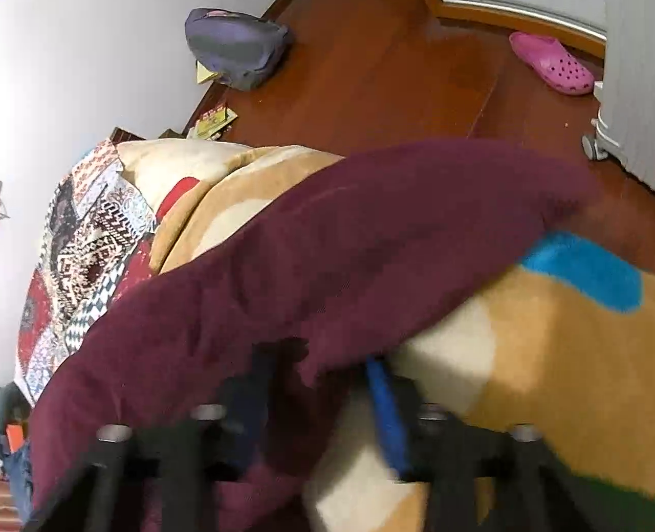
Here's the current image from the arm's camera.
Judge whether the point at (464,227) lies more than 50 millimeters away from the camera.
yes

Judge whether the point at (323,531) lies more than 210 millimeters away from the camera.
no

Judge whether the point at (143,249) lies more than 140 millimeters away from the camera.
yes

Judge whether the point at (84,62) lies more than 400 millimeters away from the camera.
yes

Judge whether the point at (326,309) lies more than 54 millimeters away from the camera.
yes

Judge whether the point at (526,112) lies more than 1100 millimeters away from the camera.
no

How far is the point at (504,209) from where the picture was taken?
About 115 millimeters from the camera.

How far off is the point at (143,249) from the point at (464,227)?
Close to 320 millimeters.

